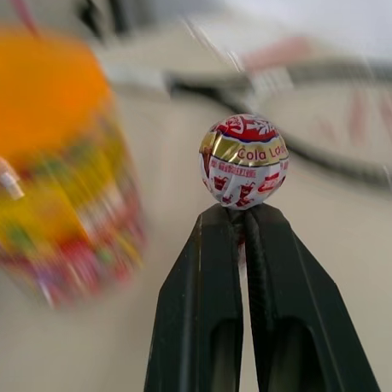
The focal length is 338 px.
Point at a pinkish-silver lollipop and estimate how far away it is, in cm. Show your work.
Pixel: (243, 160)
Endpoints: (223, 121), (263, 201)
Apparent span = sqrt((263 - 223)**2 + (201 - 121)**2) = 89 px
True span ~ 2.4 cm
Distance from the camera = focal length * true span / apparent span = 338 * 2.4 / 89 = 9.1 cm
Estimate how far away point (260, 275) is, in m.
0.067
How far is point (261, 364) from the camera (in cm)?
6.6
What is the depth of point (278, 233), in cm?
7.8
